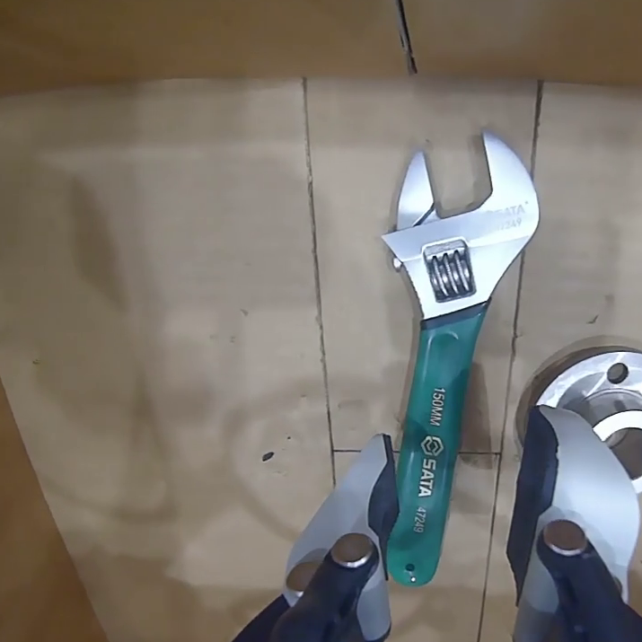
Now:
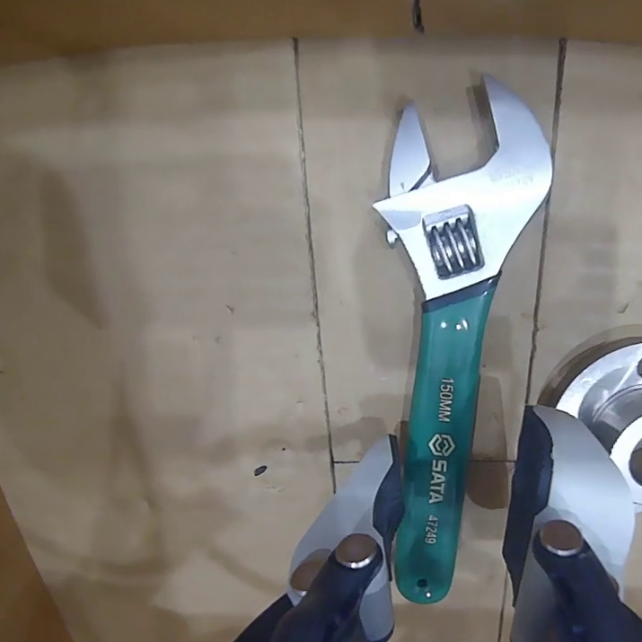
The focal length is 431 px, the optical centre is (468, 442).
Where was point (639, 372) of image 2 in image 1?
[609, 378]
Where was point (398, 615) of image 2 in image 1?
hidden
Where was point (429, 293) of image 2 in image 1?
moved
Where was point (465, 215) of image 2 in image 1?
moved
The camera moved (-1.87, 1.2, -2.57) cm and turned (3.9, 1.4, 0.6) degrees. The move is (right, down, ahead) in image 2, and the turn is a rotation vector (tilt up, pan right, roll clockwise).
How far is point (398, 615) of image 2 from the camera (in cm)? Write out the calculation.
Match in image 1: hidden, so can't triangulate
Depth by eye ≈ 16.1 cm
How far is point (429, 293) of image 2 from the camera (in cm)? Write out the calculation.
Match in image 1: it moved, so can't triangulate
Depth by eye ≈ 11.1 cm
